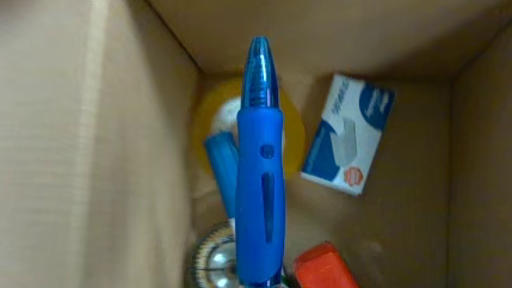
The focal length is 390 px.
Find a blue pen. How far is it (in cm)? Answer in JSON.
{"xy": [259, 207], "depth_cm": 8.6}
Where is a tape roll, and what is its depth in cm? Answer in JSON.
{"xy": [214, 118], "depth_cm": 19.4}
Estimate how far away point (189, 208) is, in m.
0.200
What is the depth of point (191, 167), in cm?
19.8
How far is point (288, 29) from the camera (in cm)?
15.3
